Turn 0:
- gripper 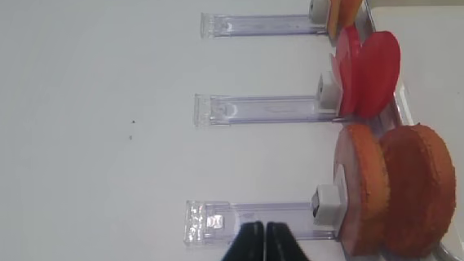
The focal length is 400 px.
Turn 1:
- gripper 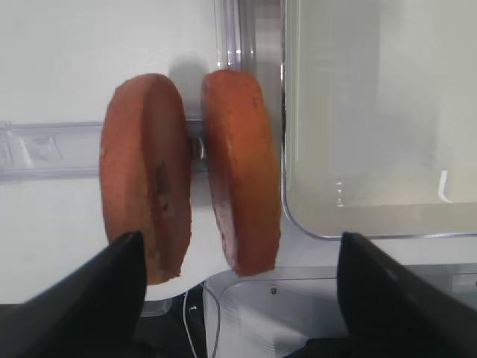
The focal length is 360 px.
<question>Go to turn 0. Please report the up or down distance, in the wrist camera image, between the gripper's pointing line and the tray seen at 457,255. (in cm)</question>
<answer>down by 13.3 centimetres</answer>
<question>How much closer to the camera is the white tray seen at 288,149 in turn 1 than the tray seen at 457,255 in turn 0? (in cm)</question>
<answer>11.1 centimetres</answer>
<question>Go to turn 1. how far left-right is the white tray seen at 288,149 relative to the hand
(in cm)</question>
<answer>right by 3.0 centimetres</answer>
